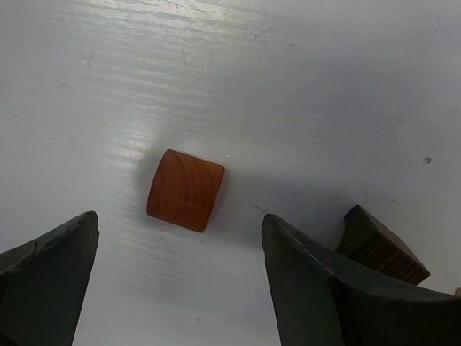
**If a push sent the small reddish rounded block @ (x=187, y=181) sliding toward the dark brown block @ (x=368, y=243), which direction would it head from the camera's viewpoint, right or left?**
right

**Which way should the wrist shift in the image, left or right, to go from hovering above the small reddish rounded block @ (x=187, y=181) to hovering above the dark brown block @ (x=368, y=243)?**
right

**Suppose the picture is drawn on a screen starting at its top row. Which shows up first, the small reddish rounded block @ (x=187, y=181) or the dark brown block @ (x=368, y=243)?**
the small reddish rounded block

